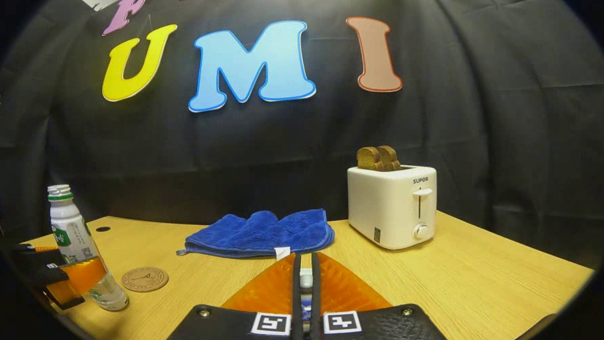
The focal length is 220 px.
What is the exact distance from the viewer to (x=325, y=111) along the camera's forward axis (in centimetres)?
59.8

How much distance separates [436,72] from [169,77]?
923mm

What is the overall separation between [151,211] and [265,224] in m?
0.433

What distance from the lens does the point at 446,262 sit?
0.274 metres

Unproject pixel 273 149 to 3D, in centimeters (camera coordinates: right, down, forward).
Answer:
(-7.9, -6.2, 59.1)

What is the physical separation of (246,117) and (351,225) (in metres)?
0.444

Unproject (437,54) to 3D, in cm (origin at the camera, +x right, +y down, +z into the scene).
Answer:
(50.8, -47.8, 57.1)

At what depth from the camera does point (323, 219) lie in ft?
1.685

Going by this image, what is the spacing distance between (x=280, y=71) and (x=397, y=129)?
0.417 m

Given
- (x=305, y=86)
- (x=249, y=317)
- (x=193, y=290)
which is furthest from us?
(x=305, y=86)

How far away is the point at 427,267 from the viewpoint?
0.908 ft

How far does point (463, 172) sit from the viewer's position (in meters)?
0.540

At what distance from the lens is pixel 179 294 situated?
0.235 m

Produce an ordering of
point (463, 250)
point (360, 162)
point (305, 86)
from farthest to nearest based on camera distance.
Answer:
point (305, 86) → point (360, 162) → point (463, 250)

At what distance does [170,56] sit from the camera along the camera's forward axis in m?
0.537

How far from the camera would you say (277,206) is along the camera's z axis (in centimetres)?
60.8

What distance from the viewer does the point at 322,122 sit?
0.599 m

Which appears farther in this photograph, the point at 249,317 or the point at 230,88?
the point at 230,88

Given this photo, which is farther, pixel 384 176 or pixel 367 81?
pixel 367 81

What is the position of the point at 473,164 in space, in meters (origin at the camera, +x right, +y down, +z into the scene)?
(0.526, -0.013, 0.507)

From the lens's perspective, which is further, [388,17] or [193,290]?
[388,17]

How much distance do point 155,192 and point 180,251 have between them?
0.314m

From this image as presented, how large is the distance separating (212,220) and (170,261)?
263mm
